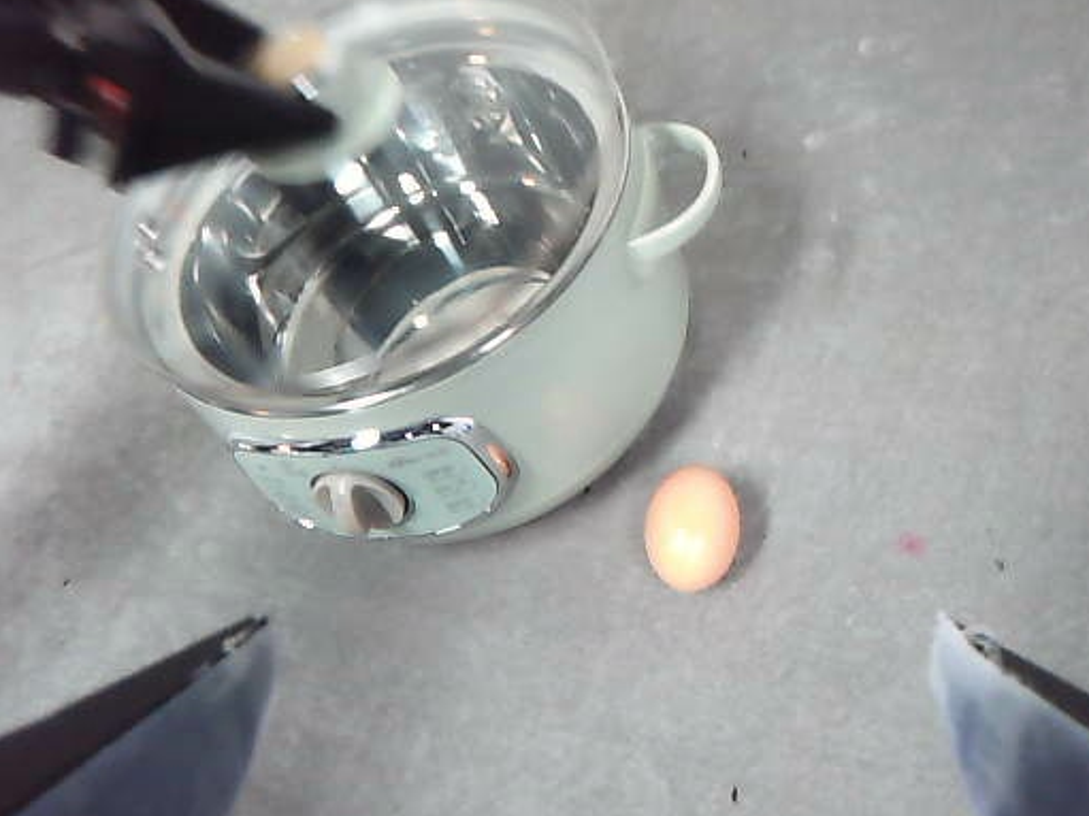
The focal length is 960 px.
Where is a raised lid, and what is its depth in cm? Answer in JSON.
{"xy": [463, 162], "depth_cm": 49.8}
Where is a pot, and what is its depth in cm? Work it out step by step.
Pixel: (570, 405)
Opposite edges: (230, 448), (625, 109)
Size in the image = √((625 − 230)² + (448 − 109)²) = 521 px
True size ≈ 22.4 cm
Distance = focal length × true size / size in the image = 960 × 22.4 / 521 = 41.3 cm
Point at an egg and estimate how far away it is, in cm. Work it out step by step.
Pixel: (693, 527)
Opposite edges: (693, 465), (693, 593)
Size in the image = 593 − 465 = 128 px
True size ≈ 5.8 cm
Distance = focal length × true size / size in the image = 960 × 5.8 / 128 = 43.5 cm
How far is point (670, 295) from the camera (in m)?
0.447
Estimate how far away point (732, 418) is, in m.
0.481
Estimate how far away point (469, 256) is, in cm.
54.5
